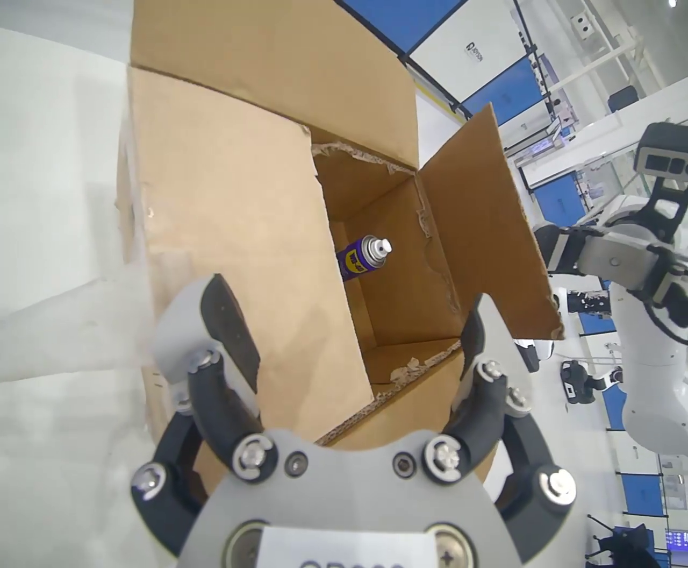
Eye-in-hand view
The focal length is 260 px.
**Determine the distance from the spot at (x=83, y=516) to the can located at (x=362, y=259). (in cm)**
33.7 centimeters

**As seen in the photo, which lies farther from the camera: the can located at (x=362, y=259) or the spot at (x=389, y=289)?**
the spot at (x=389, y=289)

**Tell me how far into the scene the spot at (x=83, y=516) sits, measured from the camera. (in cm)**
17.3 centimeters

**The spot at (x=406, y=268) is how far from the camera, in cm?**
36.3 centimeters

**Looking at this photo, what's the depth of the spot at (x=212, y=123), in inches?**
6.0 inches

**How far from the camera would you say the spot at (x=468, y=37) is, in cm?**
224.6 centimeters

